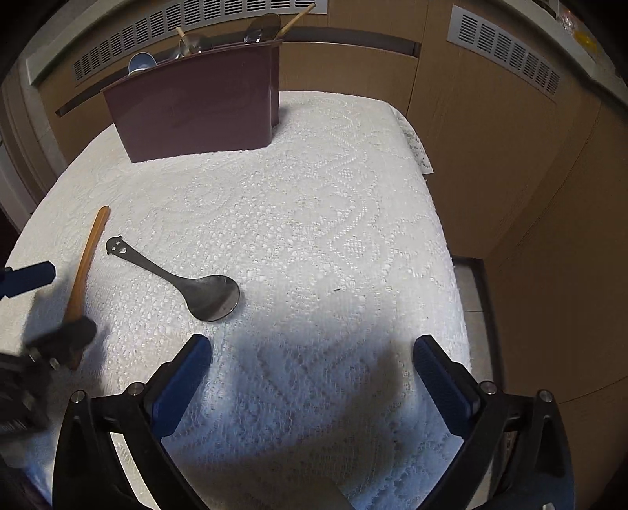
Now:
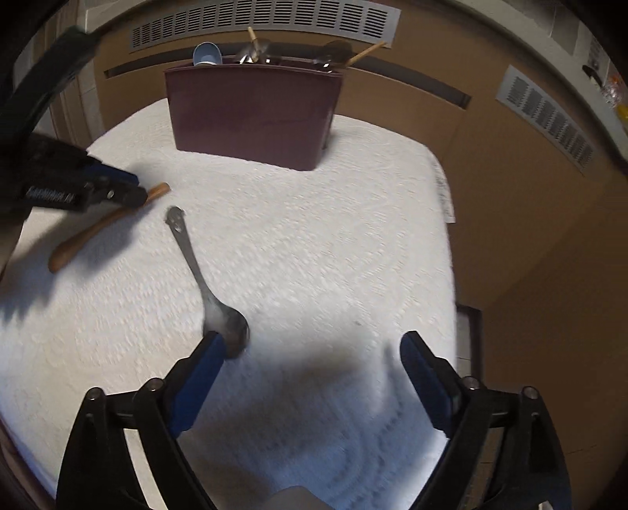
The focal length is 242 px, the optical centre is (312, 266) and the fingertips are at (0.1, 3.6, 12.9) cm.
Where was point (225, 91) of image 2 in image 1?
[161, 92]
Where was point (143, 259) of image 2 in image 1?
[109, 275]
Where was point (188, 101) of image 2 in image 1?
[131, 112]
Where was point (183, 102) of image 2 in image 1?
[127, 115]
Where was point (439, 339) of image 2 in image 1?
[437, 289]
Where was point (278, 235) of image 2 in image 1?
[236, 215]
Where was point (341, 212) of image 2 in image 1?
[301, 178]
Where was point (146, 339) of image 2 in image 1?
[123, 354]
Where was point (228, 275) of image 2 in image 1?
[191, 268]
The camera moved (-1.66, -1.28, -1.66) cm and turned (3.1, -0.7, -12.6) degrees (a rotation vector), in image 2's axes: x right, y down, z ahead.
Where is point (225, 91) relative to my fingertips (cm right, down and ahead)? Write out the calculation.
In image 1: (161, 92)
Lens distortion: too large to triangulate
Estimated depth ~ 16.9 cm
Right of the camera ~ -8.0 cm
Down from the camera ~ -16.0 cm
Offset = (right, down, depth) - fingertips = (-8.0, -16.0, 16.9) - (0.1, 3.6, 12.9) = (-8.1, -19.6, 4.0) cm
Is that point where the fingertips would close? no
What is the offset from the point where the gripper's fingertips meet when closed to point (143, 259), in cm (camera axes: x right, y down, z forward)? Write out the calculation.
In image 1: (109, 275)
Lens distortion: too large to triangulate
Estimated depth ~ 14.5 cm
Right of the camera ~ -12.3 cm
Down from the camera ~ -0.5 cm
Offset = (right, down, depth) - fingertips = (-12.3, -0.5, 14.5) - (0.1, 3.6, 12.9) = (-12.4, -4.1, 1.6) cm
Is that point where the fingertips would close? no
